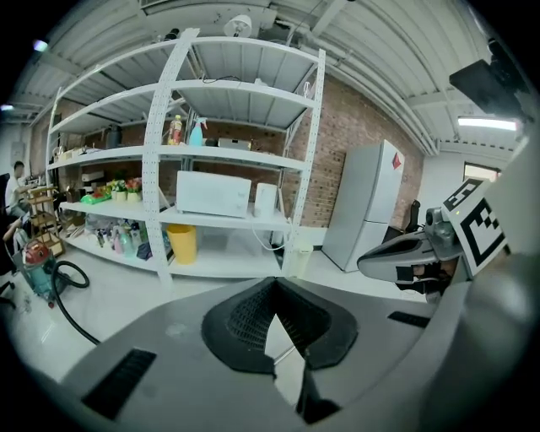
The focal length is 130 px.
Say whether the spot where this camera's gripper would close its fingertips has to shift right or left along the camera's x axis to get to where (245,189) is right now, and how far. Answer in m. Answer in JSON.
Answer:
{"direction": "left", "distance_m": 0.175}

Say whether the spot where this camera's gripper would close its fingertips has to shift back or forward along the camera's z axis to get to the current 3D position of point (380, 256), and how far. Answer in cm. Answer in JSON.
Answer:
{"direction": "forward", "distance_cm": 2.2}

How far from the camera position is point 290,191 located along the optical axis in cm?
148.1

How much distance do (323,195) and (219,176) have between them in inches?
52.62

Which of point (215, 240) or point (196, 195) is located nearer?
point (196, 195)

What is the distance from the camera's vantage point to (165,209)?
78.8 centimetres

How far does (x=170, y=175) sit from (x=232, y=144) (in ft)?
3.197

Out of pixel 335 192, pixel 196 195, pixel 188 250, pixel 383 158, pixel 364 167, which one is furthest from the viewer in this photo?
pixel 335 192

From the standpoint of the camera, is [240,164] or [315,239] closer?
[240,164]

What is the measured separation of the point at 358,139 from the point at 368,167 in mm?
696

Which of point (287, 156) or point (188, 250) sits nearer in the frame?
point (188, 250)

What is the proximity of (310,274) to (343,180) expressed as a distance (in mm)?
1219

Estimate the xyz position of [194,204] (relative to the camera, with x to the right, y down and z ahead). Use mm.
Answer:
(-475, -65, 700)

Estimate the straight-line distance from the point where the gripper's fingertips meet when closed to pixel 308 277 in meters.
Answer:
1.295

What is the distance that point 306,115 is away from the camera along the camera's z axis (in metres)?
1.237

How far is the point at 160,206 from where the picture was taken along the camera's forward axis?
76.5 cm

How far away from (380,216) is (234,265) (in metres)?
1.565

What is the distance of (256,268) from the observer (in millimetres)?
978

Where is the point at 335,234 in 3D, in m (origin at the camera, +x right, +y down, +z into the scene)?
(0.813, 0.247, 1.562)

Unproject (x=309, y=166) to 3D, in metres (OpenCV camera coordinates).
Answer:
(0.228, -0.308, 0.762)

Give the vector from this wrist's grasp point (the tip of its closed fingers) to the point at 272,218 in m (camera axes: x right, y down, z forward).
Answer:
(-0.009, -0.033, 0.817)

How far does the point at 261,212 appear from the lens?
85.6cm

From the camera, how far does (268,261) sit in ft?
3.565

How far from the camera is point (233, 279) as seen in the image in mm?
1033

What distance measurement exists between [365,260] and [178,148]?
2.900ft

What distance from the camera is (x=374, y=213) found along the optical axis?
1.142 m

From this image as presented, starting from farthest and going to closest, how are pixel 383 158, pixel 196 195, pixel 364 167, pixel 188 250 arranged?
pixel 364 167 > pixel 383 158 > pixel 188 250 > pixel 196 195
